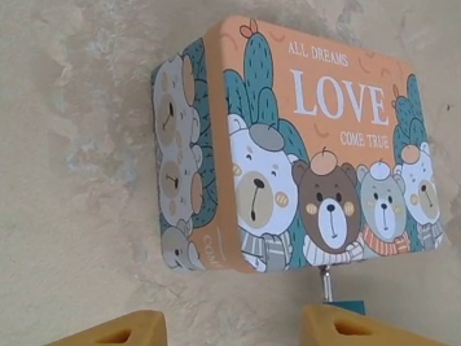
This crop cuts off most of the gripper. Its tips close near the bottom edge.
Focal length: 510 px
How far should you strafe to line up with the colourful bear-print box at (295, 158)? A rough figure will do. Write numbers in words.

right three centimetres

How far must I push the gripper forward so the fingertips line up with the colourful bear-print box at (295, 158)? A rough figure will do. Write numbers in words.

seventeen centimetres

